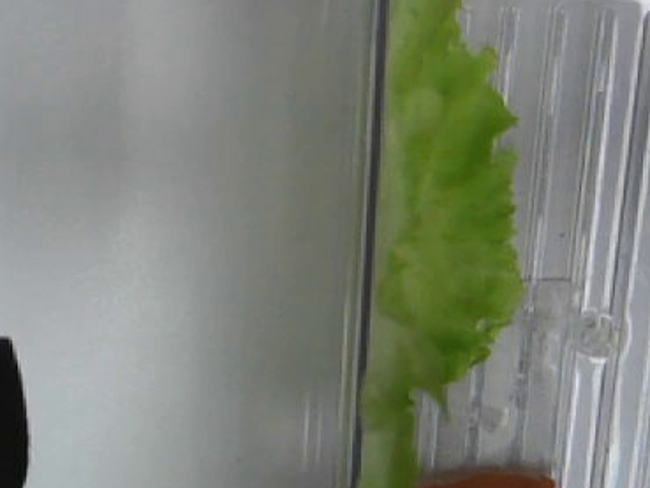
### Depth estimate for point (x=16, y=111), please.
around 7.1 in

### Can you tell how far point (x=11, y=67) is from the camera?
around 7.0 in

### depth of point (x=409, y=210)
around 7.1 in

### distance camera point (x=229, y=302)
around 7.8 in

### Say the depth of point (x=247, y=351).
around 7.9 in

